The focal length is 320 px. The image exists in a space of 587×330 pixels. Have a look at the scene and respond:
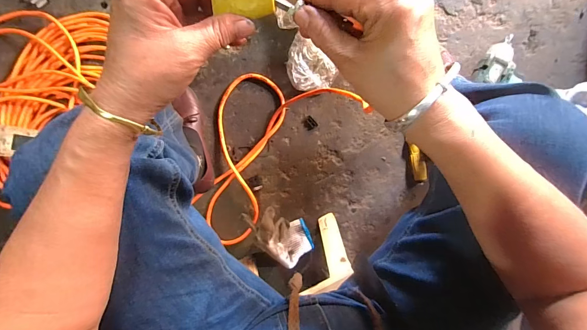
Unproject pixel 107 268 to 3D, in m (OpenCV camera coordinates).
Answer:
(-0.151, 0.084, 0.264)

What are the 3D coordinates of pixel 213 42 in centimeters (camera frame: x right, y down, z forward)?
(-5.6, -8.7, 22.6)

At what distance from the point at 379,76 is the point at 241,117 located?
55.9cm

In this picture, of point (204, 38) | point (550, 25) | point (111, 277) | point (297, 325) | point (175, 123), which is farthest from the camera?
point (550, 25)

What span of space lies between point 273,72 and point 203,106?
176 millimetres

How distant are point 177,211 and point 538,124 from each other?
369mm

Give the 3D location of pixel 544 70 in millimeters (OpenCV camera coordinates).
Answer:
(560, -211, 688)

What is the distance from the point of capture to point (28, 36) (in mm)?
692

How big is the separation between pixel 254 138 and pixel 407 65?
560 millimetres

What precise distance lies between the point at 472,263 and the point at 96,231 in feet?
1.15

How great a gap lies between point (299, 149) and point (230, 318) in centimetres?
42.4

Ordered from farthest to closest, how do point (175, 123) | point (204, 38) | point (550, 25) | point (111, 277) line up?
point (550, 25), point (175, 123), point (111, 277), point (204, 38)

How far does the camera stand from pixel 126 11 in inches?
7.68

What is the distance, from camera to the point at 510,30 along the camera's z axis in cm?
68.3

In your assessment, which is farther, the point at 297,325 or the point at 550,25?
the point at 550,25

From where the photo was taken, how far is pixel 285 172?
738mm

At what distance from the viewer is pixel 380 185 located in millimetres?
735

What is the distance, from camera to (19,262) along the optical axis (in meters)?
0.22

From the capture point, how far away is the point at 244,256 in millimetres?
736

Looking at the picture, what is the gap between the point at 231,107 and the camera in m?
0.73

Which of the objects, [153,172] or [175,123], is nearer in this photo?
[153,172]

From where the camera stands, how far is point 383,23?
18.9 cm

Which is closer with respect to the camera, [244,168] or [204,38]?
[204,38]
